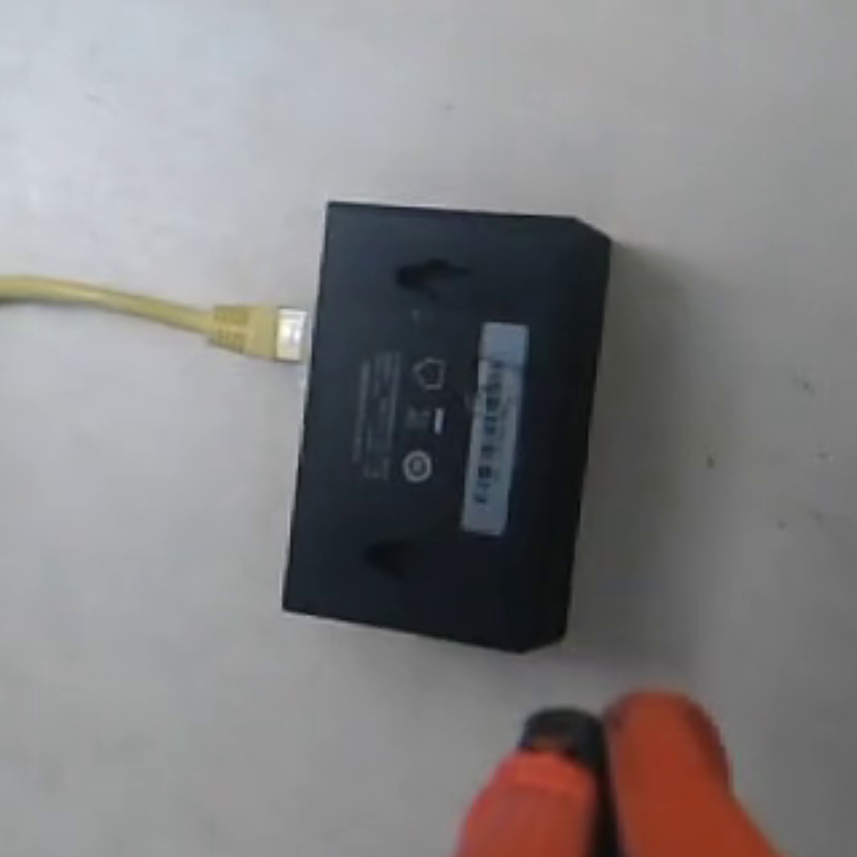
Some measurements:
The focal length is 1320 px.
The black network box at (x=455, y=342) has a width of 5.7cm.
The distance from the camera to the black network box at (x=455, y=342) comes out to 25.4cm.
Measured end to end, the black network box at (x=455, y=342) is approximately 8.1cm.
